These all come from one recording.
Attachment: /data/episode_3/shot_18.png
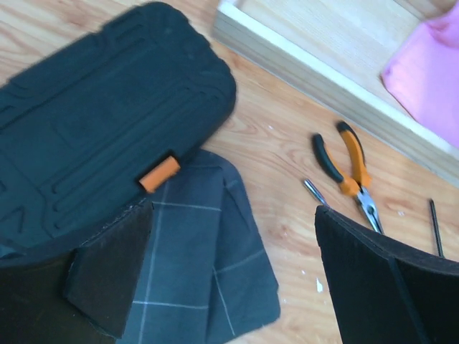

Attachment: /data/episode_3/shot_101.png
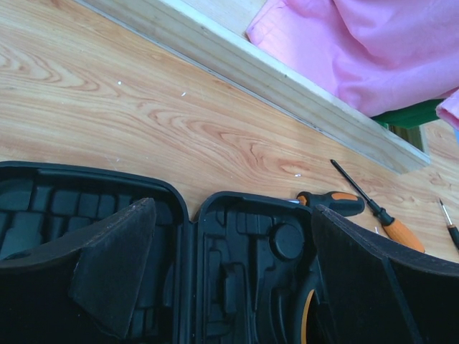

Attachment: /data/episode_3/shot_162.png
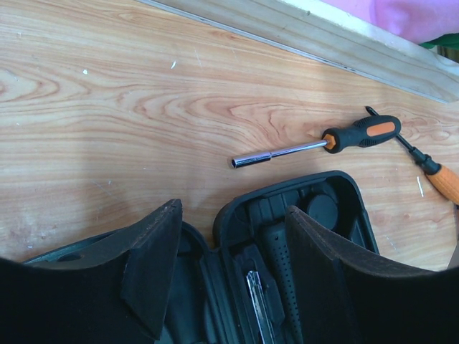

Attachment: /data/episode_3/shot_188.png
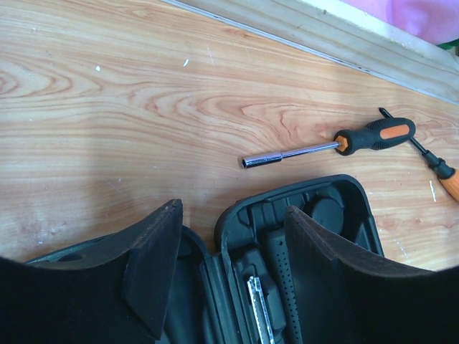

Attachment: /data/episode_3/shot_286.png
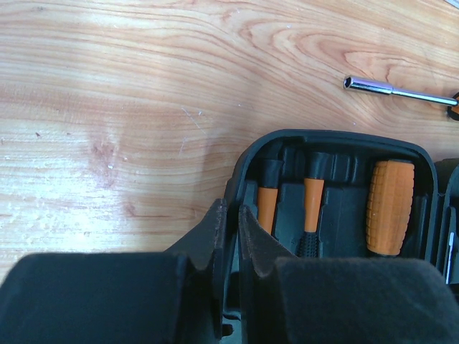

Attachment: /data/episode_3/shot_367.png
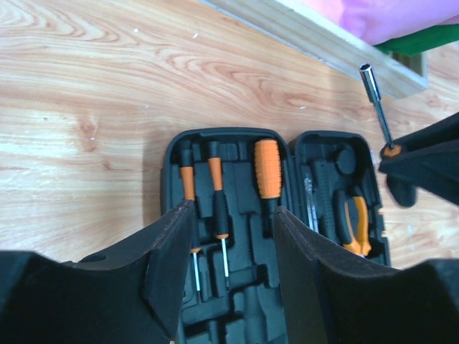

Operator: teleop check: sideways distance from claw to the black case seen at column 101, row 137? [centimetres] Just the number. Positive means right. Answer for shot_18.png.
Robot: -11.1
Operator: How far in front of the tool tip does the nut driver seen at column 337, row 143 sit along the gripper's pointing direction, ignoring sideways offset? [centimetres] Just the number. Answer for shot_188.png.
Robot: 11.1
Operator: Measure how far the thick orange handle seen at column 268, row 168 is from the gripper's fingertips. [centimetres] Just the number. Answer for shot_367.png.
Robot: 15.2
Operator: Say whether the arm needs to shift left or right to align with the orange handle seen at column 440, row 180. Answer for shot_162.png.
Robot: right
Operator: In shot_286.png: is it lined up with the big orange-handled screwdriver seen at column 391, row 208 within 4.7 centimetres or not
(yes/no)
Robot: no
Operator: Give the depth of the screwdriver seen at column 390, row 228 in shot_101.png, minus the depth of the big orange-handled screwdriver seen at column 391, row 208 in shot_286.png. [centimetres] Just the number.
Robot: 21.4
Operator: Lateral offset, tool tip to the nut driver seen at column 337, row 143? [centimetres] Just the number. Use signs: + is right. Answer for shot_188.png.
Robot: +9.5
